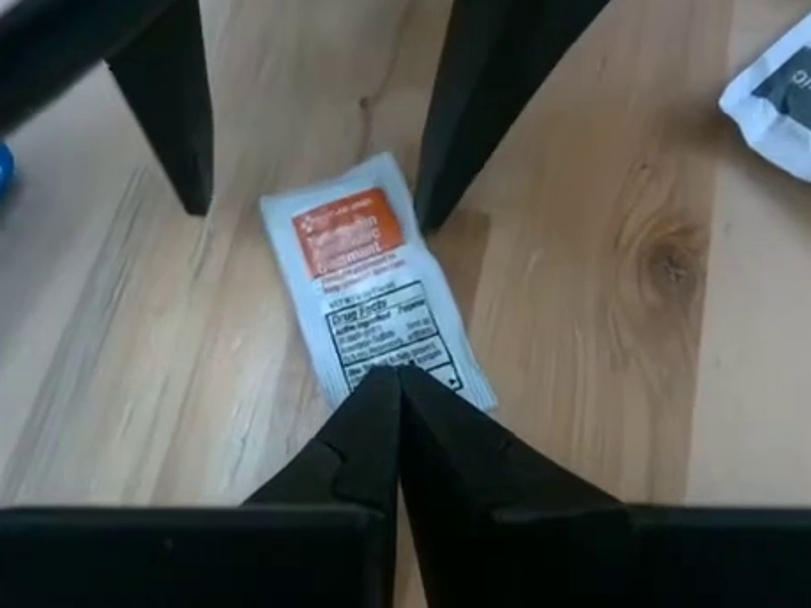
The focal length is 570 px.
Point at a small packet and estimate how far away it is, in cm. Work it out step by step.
Pixel: (370, 299)
Edge pixels: (303, 333), (444, 277)
Apparent size = sqrt((444 - 303)^2 + (333 - 277)^2) = 152 px
Physical size: about 3.2 cm
Depth = focal length * physical size / apparent size = 570 * 3.2 / 152 = 12.0 cm
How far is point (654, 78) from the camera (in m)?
0.129
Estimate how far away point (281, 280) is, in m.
0.125
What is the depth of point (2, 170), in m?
0.140
